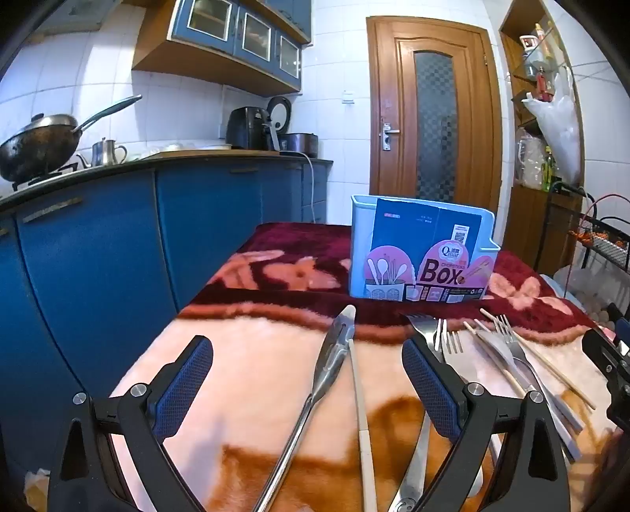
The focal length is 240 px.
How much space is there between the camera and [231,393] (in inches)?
5.81

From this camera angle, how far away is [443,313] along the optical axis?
233 millimetres

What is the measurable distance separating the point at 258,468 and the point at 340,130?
168.7 cm

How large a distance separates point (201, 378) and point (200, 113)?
56.36 inches

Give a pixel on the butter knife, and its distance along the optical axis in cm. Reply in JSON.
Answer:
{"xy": [315, 390], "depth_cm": 15.1}

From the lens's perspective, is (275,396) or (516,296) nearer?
(275,396)

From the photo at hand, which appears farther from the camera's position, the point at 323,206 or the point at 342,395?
the point at 323,206

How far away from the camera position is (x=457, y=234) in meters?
0.22

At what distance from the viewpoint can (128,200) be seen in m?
0.44

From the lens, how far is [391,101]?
1188 mm

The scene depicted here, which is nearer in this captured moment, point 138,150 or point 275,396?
point 275,396

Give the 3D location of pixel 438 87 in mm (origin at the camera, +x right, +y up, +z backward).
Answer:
(795, 1128, -1032)

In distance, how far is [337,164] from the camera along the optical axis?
1.52 m

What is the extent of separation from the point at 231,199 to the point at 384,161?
1035mm

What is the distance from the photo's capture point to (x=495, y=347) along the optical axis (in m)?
0.16

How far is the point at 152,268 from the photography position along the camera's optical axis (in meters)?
0.54

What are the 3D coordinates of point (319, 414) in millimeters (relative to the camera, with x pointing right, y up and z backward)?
(6, -92, -135)

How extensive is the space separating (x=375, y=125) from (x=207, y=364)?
1.59 metres
